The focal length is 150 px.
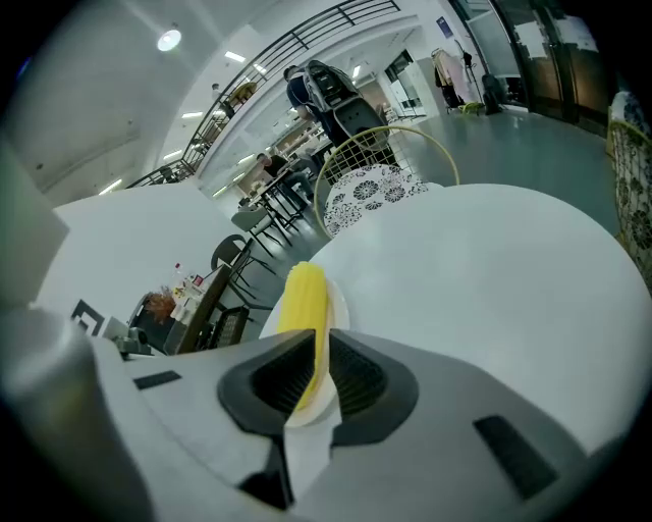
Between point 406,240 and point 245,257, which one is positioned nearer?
point 406,240

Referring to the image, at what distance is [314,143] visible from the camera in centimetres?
355.1

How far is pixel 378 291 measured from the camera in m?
0.17

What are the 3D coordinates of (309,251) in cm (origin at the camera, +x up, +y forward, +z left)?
(6.5, 179.7, 18.3)

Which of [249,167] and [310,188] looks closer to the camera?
[310,188]

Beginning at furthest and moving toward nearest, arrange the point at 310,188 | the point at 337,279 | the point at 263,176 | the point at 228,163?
the point at 228,163 → the point at 310,188 → the point at 263,176 → the point at 337,279

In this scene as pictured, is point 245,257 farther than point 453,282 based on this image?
Yes

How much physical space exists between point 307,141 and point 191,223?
3522 mm

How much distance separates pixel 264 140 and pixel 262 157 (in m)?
2.08

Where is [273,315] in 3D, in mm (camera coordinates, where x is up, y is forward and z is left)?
(-97, 240, 85)

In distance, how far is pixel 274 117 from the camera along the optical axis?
3.13 metres

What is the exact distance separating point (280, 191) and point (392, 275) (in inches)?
108.98

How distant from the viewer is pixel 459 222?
5.92 inches

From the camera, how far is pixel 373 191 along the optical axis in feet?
1.91

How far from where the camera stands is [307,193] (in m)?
2.91

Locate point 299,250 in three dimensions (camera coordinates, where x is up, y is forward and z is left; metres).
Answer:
(0.084, 1.957, 0.330)

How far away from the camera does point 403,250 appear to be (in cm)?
18.0

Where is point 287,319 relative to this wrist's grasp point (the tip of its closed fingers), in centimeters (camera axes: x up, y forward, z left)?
(-1.0, 4.0, 3.0)

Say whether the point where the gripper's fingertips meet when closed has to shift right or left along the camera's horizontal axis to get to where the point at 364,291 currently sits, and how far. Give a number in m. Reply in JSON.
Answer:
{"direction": "right", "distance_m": 0.054}

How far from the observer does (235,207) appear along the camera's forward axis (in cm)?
405.5

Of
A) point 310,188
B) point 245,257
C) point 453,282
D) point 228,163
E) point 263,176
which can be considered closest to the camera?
point 453,282

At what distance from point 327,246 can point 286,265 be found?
65.94 inches

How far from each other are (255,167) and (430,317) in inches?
206.74

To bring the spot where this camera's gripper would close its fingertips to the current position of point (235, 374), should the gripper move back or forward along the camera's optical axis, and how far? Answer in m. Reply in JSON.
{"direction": "back", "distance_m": 0.060}

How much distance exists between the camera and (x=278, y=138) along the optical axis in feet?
11.80

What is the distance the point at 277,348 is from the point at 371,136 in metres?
0.78

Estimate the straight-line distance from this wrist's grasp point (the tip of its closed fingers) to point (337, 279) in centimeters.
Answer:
11.2
